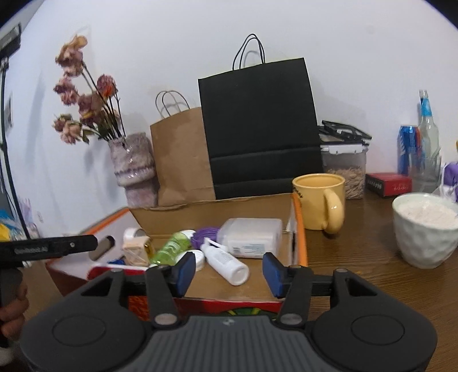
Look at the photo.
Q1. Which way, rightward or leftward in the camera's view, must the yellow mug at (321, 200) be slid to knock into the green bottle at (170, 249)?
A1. Leftward.

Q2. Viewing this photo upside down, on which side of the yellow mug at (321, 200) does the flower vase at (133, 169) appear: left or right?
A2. Right.

